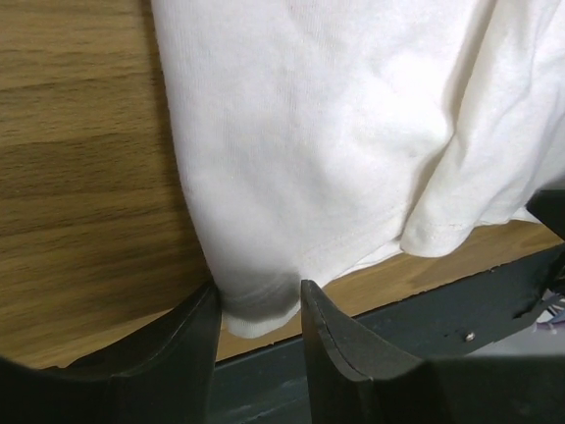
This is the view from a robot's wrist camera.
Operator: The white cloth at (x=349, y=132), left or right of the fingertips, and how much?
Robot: 31 mm to the right
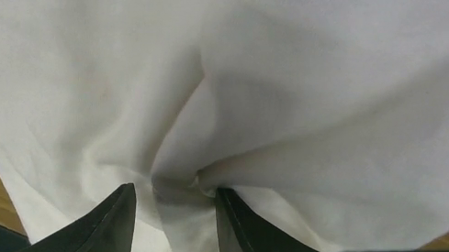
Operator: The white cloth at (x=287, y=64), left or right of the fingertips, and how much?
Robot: 35 mm to the right
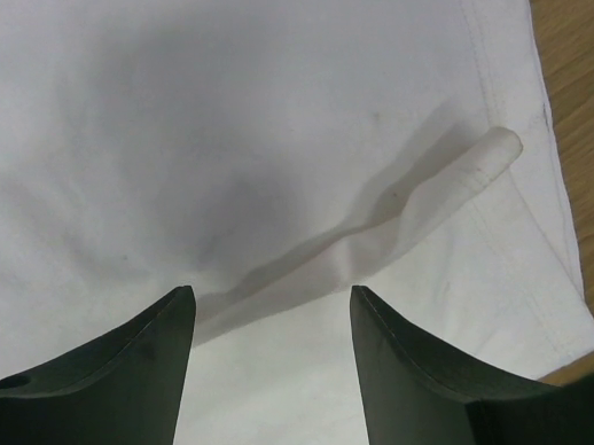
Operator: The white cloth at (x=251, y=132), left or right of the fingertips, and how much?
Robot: 6 mm to the left
